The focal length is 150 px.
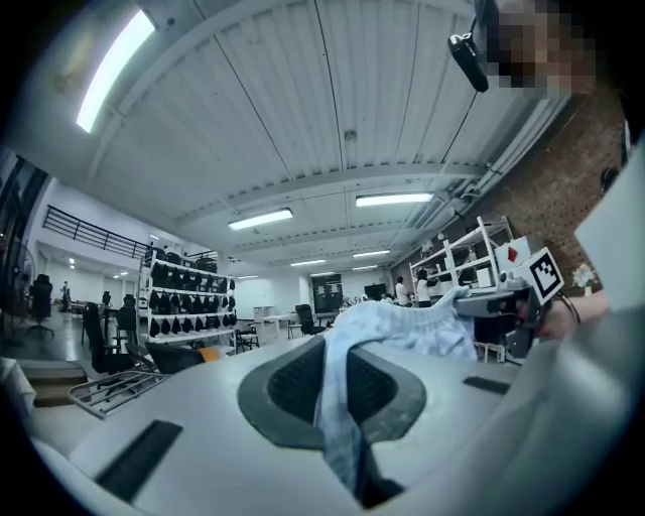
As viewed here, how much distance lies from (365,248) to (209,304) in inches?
176.96

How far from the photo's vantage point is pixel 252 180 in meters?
1.952

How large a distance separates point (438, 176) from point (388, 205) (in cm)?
119.4

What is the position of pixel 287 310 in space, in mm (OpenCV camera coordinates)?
(-1305, 1784, 5095)

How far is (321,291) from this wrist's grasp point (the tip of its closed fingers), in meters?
5.863

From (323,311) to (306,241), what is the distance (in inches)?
120.83

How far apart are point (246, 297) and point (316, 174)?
16.352 ft

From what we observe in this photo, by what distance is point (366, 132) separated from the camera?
4.550 feet

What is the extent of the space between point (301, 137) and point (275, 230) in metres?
2.454

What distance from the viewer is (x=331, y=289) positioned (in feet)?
19.088

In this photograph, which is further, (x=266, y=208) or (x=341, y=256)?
(x=341, y=256)

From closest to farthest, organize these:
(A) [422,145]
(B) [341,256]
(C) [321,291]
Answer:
1. (A) [422,145]
2. (B) [341,256]
3. (C) [321,291]

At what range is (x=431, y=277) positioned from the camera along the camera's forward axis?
310.8cm

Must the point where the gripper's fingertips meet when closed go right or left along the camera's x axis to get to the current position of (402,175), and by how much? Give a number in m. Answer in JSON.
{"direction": "right", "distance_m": 1.078}

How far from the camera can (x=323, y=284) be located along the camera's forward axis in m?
5.890

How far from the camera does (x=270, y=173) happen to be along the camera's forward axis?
1888 mm

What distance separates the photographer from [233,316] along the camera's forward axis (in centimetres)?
319.5

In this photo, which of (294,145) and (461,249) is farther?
(461,249)

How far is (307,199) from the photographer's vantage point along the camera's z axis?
8.356 feet

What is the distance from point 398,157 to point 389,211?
151.4 cm

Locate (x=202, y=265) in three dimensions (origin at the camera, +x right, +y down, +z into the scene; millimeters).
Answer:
(-2610, 114, 2711)

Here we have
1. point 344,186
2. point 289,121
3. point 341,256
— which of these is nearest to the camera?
point 289,121

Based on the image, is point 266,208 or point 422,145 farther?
point 266,208

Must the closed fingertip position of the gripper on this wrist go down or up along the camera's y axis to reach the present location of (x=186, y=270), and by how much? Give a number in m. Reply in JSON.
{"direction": "down", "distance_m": 0.136}

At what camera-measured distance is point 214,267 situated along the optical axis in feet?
10.062

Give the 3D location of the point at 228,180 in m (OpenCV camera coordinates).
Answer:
(-1.412, -1.161, 1.851)

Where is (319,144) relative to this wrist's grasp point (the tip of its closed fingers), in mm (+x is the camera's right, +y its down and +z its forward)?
(-67, -1417, 1424)
